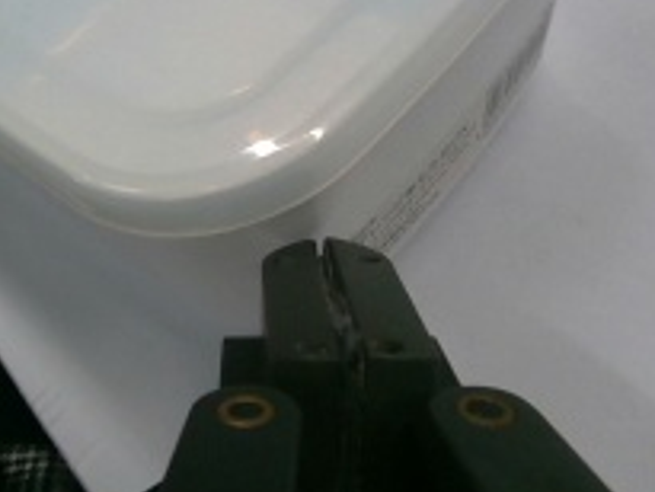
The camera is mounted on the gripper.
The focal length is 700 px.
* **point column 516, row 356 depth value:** 5.5 inches
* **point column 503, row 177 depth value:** 6.2 inches
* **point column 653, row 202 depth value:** 5.9 inches
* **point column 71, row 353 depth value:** 6.0 inches
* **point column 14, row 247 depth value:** 6.5 inches
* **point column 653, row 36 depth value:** 6.7 inches
